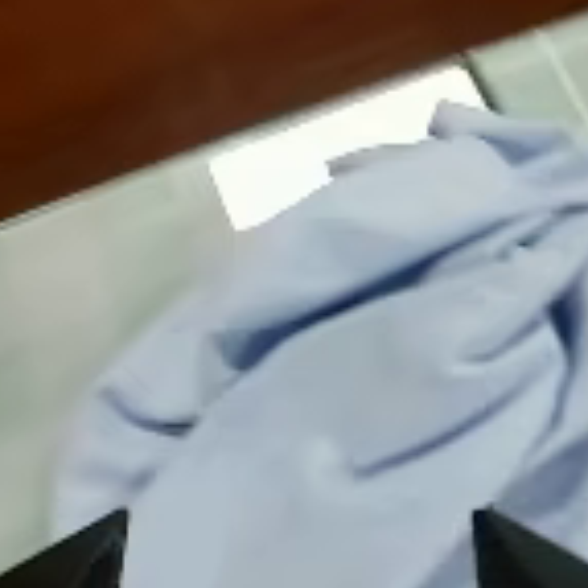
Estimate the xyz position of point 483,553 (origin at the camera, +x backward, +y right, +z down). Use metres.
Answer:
(-0.186, 0.038, 0.052)

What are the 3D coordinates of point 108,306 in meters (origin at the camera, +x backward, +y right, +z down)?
(-0.395, -0.077, 0.005)

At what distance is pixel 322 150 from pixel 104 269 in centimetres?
10.9

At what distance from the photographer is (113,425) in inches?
14.43

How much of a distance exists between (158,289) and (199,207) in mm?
42

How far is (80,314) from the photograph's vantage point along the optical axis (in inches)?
15.53

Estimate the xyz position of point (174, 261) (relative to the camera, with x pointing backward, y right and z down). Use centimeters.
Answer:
(-40.2, -5.1, -1.4)

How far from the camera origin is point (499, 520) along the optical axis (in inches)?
7.28

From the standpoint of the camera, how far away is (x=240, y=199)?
41.3 centimetres

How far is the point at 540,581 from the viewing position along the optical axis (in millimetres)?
155

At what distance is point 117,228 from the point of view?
0.41 m

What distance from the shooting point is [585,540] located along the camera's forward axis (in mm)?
339

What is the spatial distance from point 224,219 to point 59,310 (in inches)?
3.13

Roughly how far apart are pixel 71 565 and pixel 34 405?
229mm

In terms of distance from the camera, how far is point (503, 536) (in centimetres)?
17.6

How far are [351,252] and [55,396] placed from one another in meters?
0.13

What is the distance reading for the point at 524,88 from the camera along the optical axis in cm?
43.0
